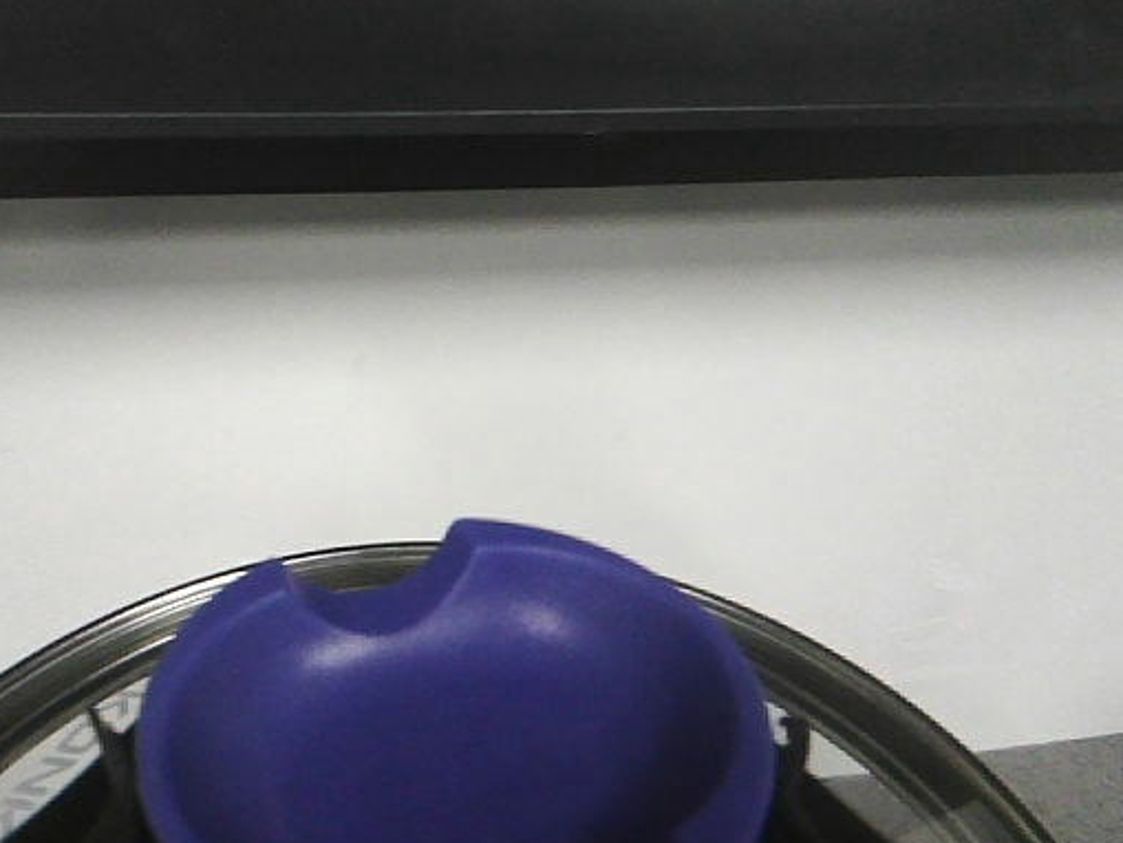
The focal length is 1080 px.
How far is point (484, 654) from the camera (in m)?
0.111
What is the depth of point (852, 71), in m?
0.340
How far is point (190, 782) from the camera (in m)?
0.097
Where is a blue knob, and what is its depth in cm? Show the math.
Position in the image: (475, 775)
Edge pixels: (154, 832), (762, 698)
Size in the image = √((762 − 154)² + (832 − 698)²) = 623 px
Physical size ≈ 5.6 cm
Distance from the camera = focal length × physical size ÷ size in the image = 1080 × 5.6 ÷ 623 = 9.7 cm
